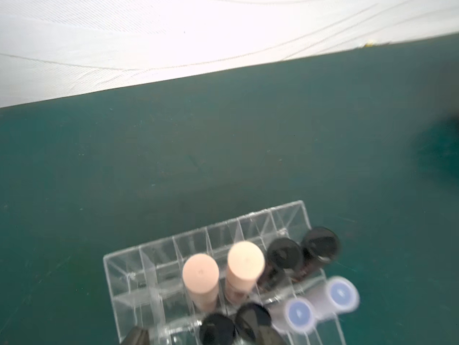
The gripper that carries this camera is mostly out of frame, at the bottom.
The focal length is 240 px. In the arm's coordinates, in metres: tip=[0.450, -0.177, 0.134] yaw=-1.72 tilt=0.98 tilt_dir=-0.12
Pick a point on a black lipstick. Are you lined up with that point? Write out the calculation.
Black lipstick: at (216, 333)
Where the gripper would land if it went straight down: (207, 343)
Gap right in the picture ≈ 0.005 m
Gap up in the picture ≈ 0.005 m
Picture right, in the arm's axes = (cos(yaw), sin(yaw)) = (cos(-1.72), sin(-1.72)) = (-0.149, -0.989)
Picture up, in the arm's axes = (-sin(yaw), cos(yaw)) = (0.989, -0.149)
Move = gap right · picture right + gap up · picture up = 0.005 · (-0.149, -0.989) + 0.005 · (0.989, -0.149) = (0.004, -0.006) m
Target = tip + move = (0.450, -0.177) + (0.004, -0.006) = (0.454, -0.183) m
Distance to move = √(0.004² + (-0.006)²) = 0.007 m
Lined up (within 0.02 m)? 0.007 < 0.02, so yes
